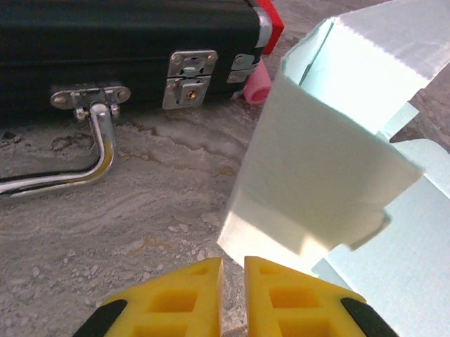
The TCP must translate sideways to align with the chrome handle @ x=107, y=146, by 0.06 metres left.
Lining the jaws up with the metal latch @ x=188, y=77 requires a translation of 0.02 metres left and 0.05 metres up.
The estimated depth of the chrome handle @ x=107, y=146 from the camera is 0.13 metres.
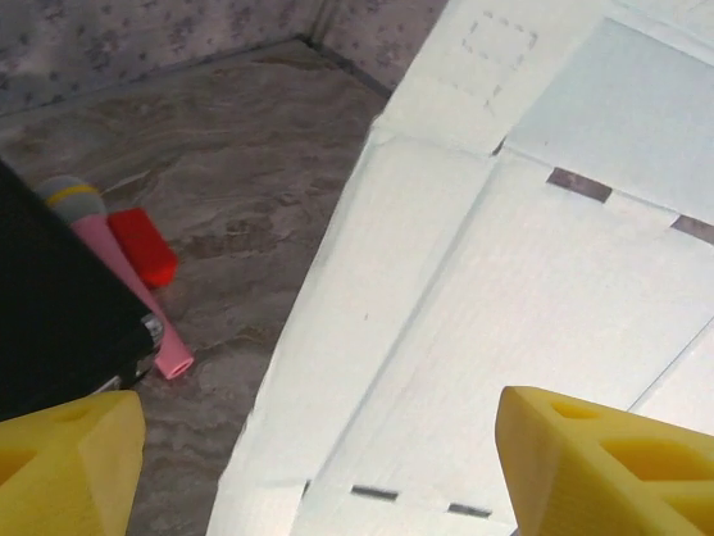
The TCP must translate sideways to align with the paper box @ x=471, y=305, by 0.05 metres right.
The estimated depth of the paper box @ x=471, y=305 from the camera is 0.16 metres.
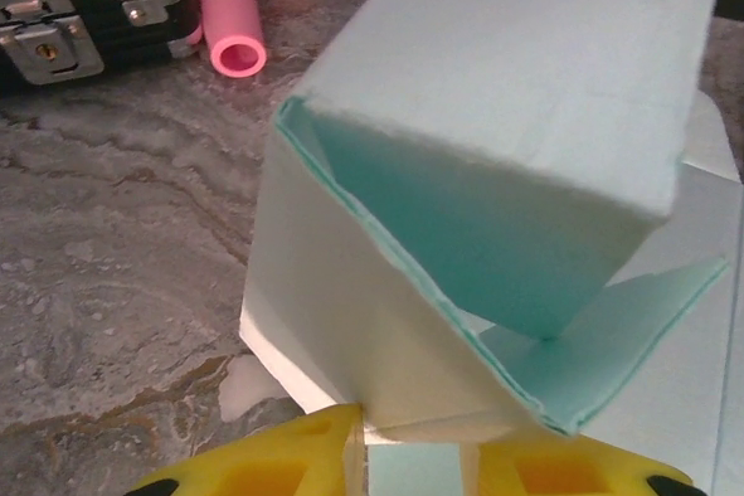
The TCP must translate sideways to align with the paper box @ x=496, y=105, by 0.01 metres right.
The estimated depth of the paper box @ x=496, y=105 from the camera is 0.05 metres.
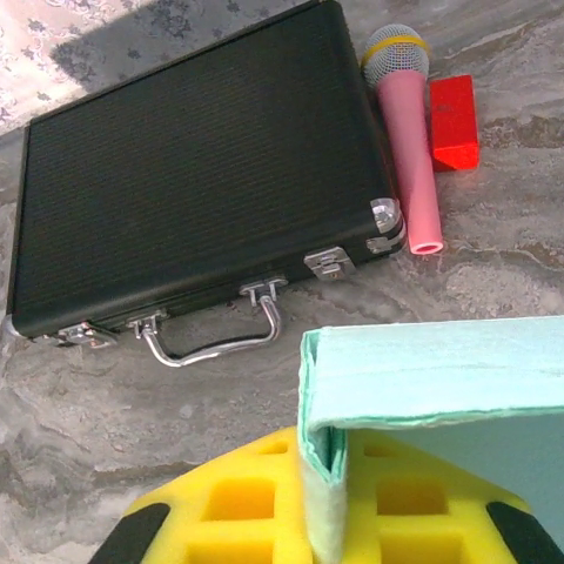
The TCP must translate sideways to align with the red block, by 0.09 metres right.
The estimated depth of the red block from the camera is 0.32 metres.
